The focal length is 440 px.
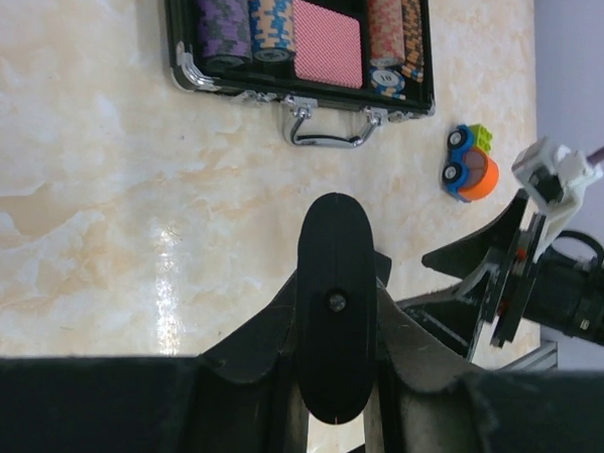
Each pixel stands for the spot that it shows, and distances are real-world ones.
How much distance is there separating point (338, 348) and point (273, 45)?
0.29 m

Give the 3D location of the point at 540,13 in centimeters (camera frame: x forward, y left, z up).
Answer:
(82.0, -47.2, 42.1)

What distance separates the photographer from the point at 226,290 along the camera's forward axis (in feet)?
1.15

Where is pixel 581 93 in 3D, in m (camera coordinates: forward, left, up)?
(0.770, -0.521, 0.248)

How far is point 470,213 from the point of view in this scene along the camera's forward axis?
23.82 inches

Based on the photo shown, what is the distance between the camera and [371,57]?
42.7cm

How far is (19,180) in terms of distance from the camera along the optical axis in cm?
26.4

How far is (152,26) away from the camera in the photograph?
12.38 inches

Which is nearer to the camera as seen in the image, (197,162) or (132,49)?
(132,49)

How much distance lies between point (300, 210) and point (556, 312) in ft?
0.73

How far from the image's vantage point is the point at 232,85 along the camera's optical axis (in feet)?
1.03

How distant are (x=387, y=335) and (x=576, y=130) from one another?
866 mm

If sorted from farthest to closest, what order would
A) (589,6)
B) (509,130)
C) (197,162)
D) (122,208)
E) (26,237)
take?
1. (589,6)
2. (509,130)
3. (197,162)
4. (122,208)
5. (26,237)

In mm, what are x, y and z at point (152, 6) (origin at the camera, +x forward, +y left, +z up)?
(314, 105, 155)

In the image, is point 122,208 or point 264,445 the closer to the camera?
point 264,445

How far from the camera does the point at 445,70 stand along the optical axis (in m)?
0.56

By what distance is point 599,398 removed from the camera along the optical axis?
3.2cm

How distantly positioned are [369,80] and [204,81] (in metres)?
0.19

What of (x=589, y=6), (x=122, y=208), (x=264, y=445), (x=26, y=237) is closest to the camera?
(x=264, y=445)

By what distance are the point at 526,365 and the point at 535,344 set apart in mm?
58

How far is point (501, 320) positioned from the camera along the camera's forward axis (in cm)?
32.1

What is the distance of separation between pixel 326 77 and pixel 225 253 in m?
0.18

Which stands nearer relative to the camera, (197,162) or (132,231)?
(132,231)
